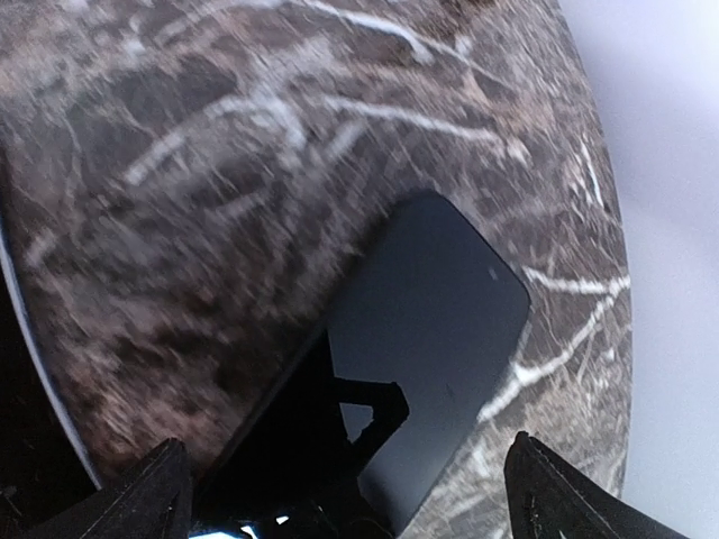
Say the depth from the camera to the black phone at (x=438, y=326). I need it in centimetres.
13.4
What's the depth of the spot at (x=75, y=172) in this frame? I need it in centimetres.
8.8
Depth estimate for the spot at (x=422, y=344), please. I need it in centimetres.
13.0
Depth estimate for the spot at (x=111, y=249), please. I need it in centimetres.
9.2
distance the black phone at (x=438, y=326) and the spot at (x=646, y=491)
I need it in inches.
12.4
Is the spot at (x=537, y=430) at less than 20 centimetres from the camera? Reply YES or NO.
YES.
